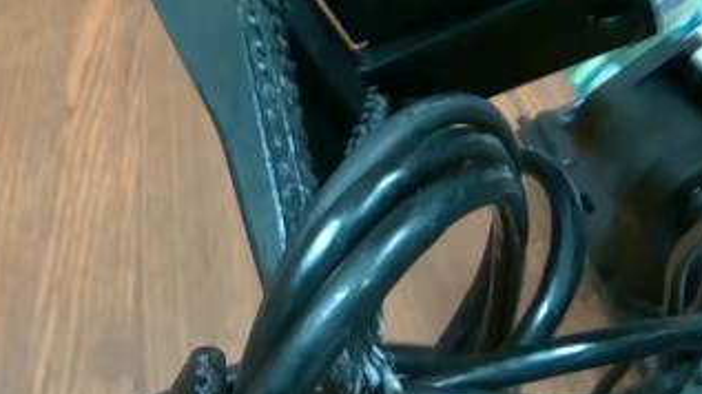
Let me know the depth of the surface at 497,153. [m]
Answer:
0.111 meters
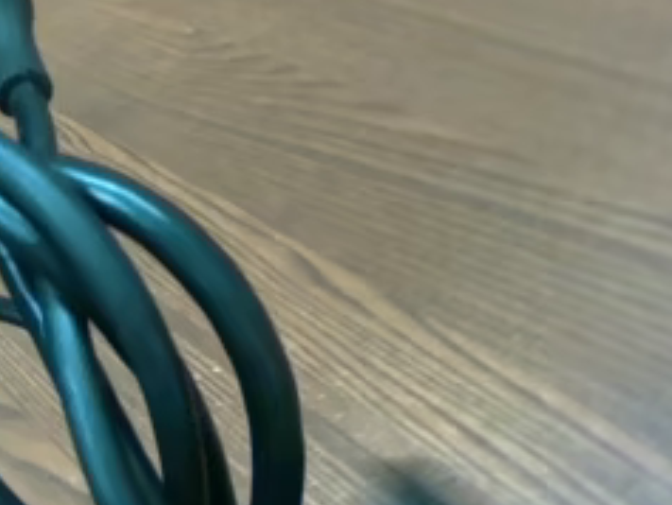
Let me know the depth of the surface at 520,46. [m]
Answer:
0.593 meters
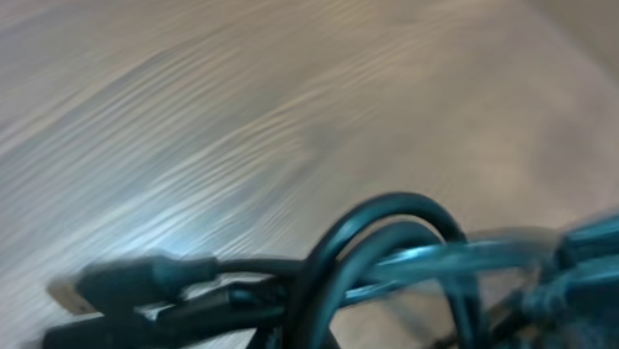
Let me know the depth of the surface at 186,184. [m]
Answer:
0.377 meters
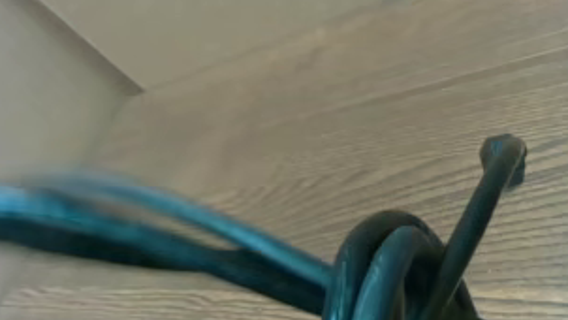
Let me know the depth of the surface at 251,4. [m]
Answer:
0.829 meters
